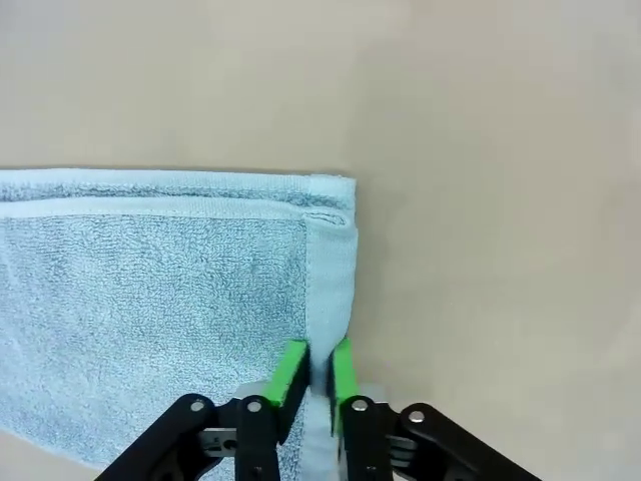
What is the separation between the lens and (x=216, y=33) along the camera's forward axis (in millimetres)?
115

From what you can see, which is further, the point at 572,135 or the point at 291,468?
the point at 291,468

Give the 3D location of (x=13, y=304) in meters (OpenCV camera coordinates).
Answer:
(-0.173, 0.032, 0.148)

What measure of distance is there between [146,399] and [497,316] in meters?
0.17

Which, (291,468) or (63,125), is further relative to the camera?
(291,468)

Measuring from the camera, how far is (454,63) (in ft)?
0.39

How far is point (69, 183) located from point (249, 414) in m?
0.12

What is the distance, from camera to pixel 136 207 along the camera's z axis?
5.26 inches

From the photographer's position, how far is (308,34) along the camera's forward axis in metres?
0.12

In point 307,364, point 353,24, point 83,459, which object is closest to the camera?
point 353,24

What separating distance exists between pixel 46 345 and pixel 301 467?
5.94 inches

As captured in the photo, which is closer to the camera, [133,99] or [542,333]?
[133,99]

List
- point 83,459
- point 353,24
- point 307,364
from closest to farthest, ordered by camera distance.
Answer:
1. point 353,24
2. point 307,364
3. point 83,459

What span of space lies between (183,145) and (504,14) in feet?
0.46

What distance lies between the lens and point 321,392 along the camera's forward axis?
140mm

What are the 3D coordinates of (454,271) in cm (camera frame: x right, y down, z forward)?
(5.5, 1.0, 14.3)

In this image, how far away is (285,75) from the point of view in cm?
12.1

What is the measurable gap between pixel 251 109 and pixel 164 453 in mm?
114

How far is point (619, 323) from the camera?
15.3cm

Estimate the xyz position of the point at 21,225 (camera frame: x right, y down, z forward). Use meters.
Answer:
(-0.150, -0.011, 0.136)

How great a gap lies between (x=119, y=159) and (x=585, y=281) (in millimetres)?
219

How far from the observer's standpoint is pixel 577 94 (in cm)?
12.0

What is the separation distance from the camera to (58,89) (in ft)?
0.39
